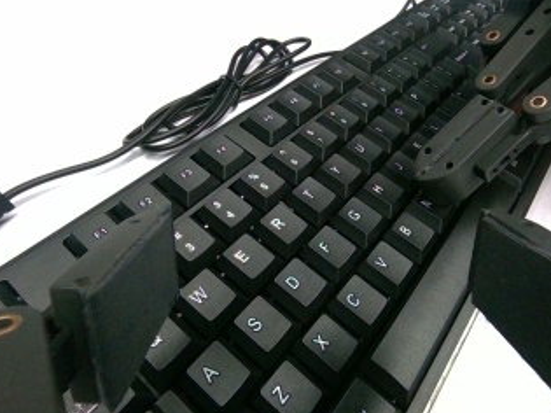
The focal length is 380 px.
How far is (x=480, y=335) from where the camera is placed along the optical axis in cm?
13.9

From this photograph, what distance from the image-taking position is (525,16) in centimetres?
15.1

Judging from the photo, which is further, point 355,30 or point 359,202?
point 355,30

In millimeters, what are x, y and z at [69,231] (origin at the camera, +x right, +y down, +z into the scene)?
(-69, 9, 129)

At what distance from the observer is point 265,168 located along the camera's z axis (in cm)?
15.3

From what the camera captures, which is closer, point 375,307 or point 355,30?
point 375,307

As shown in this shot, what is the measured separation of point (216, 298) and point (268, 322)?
1.8 cm

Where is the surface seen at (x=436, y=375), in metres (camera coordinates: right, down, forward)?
(0.050, 0.052, 0.116)

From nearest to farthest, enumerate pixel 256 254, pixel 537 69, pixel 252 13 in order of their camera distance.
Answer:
pixel 256 254
pixel 537 69
pixel 252 13

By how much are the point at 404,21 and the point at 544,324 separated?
0.230m

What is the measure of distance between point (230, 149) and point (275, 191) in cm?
2.7

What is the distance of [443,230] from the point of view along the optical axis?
15.1 cm

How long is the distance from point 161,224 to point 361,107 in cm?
13.1

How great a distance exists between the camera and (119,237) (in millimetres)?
76

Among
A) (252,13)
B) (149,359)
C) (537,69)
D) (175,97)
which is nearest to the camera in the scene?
(149,359)

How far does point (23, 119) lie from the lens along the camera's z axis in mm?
186

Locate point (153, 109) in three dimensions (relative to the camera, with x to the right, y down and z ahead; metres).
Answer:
(-0.064, -0.051, 0.200)

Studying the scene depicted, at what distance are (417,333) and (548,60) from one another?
0.126 metres

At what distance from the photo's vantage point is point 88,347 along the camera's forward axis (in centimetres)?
6.2

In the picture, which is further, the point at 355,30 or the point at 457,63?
the point at 355,30

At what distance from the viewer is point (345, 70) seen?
0.201 meters

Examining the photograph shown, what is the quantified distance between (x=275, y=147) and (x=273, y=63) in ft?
0.238

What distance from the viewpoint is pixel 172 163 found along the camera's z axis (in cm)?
15.3
